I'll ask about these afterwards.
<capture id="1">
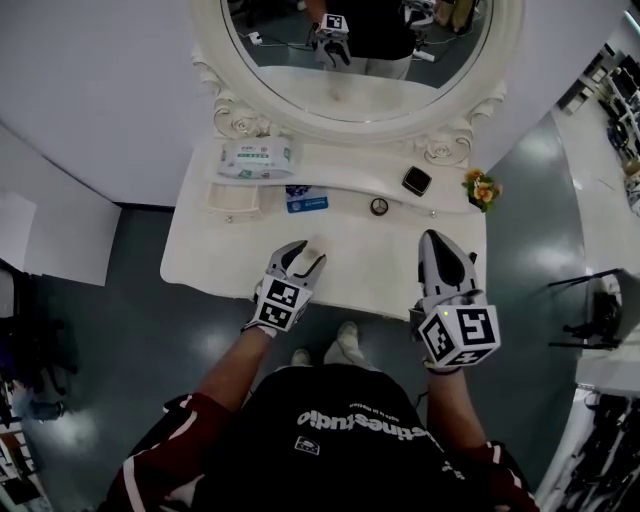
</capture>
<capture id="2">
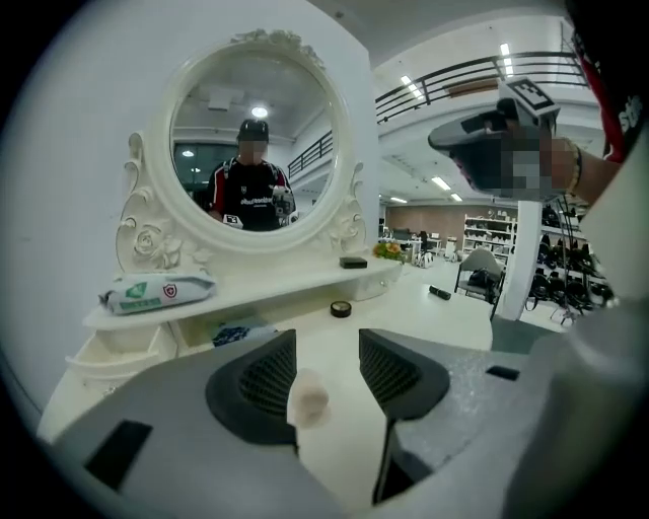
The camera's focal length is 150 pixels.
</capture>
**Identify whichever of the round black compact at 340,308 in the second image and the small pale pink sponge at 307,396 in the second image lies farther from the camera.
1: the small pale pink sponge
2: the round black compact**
2: the round black compact

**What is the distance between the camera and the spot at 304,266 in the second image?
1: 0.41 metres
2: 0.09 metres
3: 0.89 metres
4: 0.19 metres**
1: 0.41 metres

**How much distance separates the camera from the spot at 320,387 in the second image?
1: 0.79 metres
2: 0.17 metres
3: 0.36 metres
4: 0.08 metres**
2: 0.17 metres

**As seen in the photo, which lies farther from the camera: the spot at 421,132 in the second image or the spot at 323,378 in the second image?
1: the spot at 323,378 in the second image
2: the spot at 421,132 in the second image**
2: the spot at 421,132 in the second image

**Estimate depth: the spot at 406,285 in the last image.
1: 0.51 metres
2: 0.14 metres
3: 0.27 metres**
1: 0.51 metres

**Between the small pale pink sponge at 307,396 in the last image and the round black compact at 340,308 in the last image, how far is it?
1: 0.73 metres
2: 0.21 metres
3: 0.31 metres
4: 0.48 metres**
2: 0.21 metres

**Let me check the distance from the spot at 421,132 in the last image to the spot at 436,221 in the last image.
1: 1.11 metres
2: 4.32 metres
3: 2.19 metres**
2: 4.32 metres

